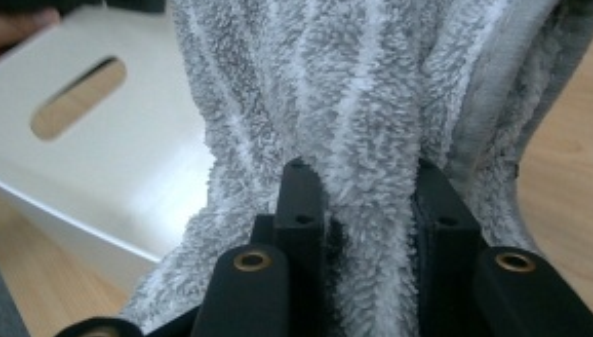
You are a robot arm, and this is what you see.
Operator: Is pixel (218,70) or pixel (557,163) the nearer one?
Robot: Pixel (218,70).
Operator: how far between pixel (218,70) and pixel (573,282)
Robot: Roughly 230 mm.
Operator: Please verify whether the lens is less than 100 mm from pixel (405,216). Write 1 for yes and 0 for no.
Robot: 1
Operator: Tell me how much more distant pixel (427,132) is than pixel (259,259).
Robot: Roughly 28 mm.
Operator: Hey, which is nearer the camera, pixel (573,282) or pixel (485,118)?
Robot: Pixel (485,118).
